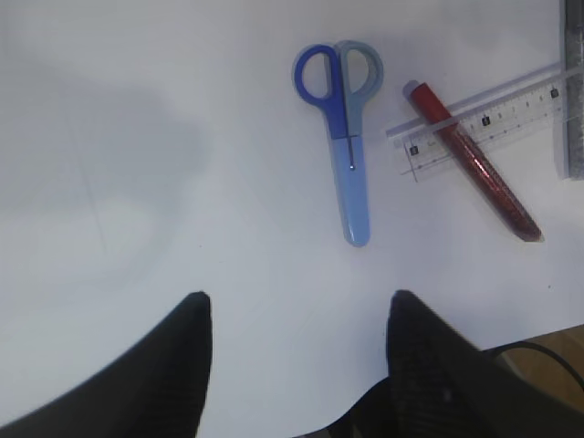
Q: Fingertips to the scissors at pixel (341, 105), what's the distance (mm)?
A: ~172 mm
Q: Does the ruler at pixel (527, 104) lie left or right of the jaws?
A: Right
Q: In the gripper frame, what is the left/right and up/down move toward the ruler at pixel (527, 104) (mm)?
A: Right by 145 mm, up by 29 mm
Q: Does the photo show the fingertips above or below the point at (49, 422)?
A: Above
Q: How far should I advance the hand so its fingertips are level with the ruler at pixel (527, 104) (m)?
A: ~0.188 m
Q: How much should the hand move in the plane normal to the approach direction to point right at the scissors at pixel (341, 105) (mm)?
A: Right by 26 mm, up by 32 mm
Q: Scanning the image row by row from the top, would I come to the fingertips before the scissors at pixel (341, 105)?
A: No
